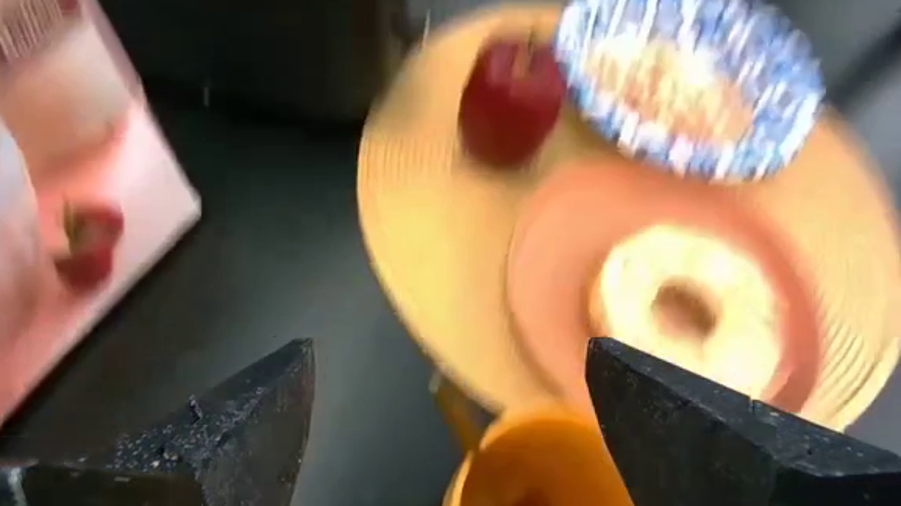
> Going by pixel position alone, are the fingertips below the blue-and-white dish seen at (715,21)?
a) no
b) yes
b
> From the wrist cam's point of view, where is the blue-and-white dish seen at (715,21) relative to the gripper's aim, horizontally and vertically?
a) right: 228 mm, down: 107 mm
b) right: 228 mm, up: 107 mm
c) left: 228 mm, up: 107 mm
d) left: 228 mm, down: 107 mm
b
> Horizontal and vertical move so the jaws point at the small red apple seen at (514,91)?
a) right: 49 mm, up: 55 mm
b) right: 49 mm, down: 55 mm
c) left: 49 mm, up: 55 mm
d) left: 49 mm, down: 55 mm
a
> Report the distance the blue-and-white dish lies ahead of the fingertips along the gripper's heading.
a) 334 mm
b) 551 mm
a
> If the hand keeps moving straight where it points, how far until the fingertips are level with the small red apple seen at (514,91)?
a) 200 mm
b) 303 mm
a
